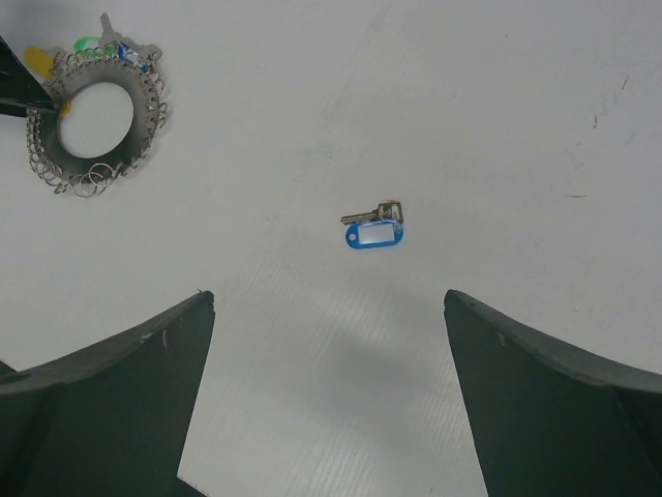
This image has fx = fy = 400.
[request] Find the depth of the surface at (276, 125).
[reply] 38.1 cm
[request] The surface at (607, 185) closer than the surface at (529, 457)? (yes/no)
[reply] no
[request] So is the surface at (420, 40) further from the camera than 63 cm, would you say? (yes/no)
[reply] no
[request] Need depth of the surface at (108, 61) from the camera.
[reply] 42.7 cm
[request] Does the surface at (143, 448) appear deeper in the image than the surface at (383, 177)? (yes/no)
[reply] no
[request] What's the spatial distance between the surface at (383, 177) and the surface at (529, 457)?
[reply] 28.8 cm
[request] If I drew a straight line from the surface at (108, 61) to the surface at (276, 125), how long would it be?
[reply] 21.0 cm
